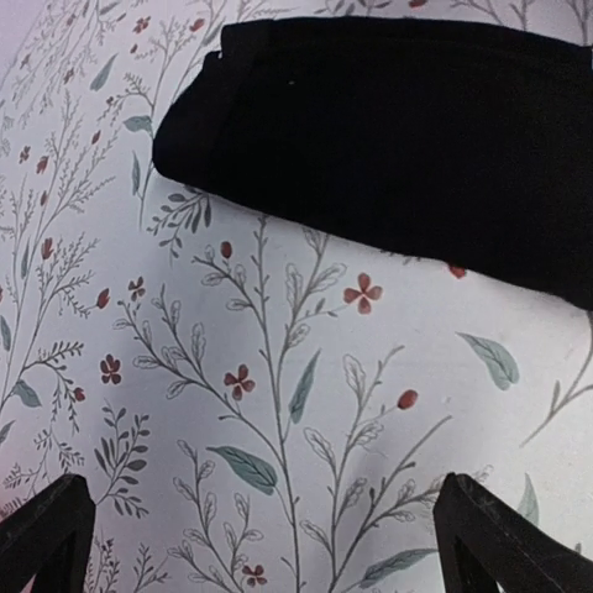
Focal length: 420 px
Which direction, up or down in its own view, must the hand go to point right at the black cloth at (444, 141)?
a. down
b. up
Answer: b
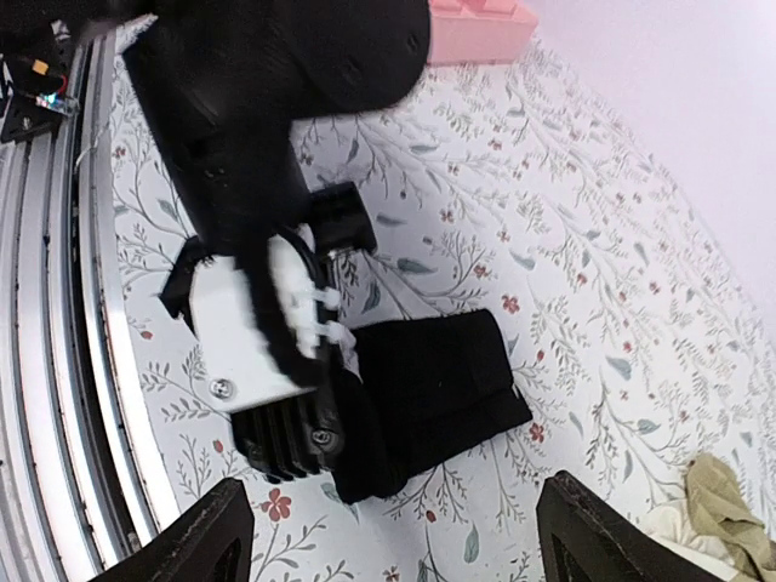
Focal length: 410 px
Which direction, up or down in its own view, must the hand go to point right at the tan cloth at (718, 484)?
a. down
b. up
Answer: a
